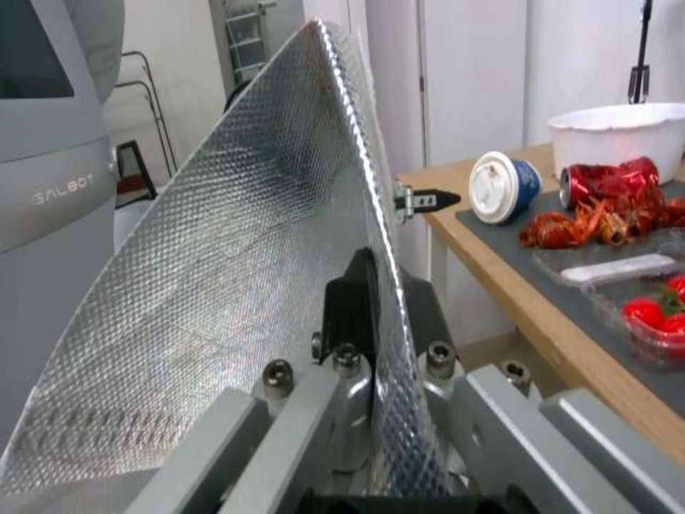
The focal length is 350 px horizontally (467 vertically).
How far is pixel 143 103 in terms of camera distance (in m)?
2.848

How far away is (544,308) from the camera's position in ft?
1.212

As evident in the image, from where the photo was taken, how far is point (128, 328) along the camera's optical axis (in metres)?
0.162

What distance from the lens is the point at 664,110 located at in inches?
25.01

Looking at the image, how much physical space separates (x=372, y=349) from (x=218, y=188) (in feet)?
0.336

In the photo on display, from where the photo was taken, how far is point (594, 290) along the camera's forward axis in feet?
1.107

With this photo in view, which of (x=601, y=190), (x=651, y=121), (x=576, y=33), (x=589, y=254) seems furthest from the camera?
(x=576, y=33)

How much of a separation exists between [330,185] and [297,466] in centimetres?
11.8

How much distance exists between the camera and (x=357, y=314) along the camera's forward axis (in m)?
0.108

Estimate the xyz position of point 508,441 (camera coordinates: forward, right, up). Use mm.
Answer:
(70, 34, -28)

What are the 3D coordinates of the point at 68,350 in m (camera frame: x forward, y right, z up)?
(0.155, -0.123, -0.031)

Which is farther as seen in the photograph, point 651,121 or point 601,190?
point 651,121

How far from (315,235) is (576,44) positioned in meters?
1.222

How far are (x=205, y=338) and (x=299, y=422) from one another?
118mm

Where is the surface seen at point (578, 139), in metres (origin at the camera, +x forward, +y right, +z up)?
(0.601, 0.415, 0.158)

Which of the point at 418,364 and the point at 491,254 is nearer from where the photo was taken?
the point at 418,364

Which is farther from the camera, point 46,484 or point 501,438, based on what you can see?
point 46,484

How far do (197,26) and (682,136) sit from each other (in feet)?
10.481

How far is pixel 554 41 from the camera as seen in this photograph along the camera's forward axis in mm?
1124

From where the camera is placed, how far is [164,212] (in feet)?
0.518

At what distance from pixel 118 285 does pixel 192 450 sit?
0.383ft

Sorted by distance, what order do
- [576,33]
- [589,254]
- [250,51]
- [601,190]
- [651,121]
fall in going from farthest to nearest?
[250,51]
[576,33]
[651,121]
[601,190]
[589,254]

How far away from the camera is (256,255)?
0.178m
